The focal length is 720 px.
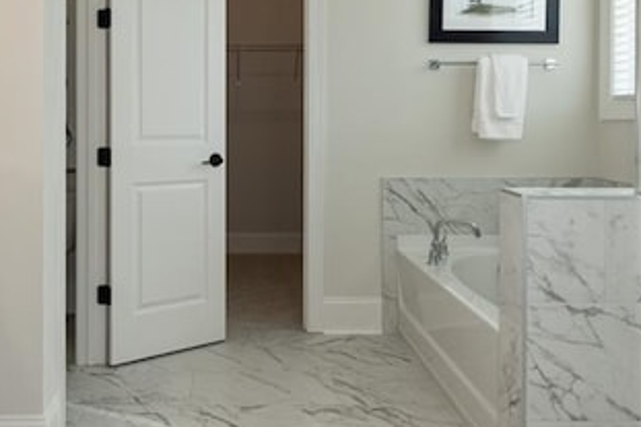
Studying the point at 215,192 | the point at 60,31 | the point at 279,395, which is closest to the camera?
the point at 60,31

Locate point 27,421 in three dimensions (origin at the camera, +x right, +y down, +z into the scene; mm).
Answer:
(-863, 609, 2107)

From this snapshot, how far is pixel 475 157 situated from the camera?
3608 mm

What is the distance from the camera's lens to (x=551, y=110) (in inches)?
142

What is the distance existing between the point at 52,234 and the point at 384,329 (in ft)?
6.24

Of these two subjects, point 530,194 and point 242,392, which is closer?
point 530,194

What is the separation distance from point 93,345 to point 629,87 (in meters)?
2.63

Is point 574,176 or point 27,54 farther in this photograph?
point 574,176

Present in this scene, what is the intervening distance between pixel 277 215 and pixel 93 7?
3166 mm

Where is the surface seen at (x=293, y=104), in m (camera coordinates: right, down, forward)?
(-0.22, -0.89, 5.76)

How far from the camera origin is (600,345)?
1799 millimetres

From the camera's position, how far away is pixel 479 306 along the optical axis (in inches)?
105

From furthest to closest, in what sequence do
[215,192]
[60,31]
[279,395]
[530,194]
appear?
[215,192], [279,395], [60,31], [530,194]

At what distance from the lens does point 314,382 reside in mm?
2942

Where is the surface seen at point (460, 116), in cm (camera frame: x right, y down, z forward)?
(67, -48, 357)

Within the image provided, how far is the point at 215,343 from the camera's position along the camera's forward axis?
339 cm

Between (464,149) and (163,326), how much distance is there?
166 cm

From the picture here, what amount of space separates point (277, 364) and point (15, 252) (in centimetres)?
140

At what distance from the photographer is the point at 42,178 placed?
2.03 meters

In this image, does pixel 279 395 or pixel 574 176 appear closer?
pixel 279 395

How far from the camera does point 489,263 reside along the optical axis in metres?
3.39

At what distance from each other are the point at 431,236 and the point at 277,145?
245 cm

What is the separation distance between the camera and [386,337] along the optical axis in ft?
11.7
